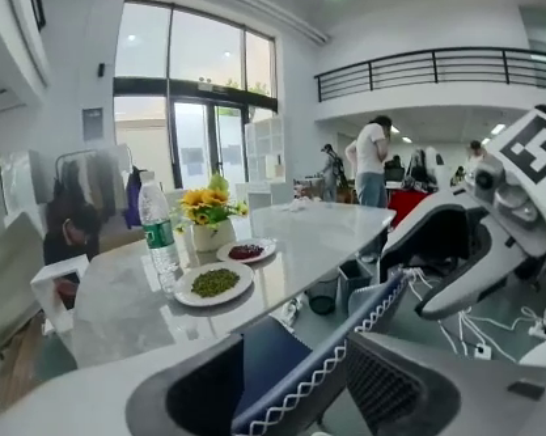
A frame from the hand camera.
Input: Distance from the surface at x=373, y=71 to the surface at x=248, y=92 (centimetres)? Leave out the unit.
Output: 309.2
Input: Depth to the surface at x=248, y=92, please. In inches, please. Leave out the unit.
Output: 163.4
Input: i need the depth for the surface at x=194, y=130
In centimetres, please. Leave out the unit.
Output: 362.6
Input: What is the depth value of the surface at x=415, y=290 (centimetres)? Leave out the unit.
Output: 131.3
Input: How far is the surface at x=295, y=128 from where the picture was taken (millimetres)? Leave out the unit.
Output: 4869
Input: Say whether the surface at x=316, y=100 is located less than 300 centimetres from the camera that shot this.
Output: nope
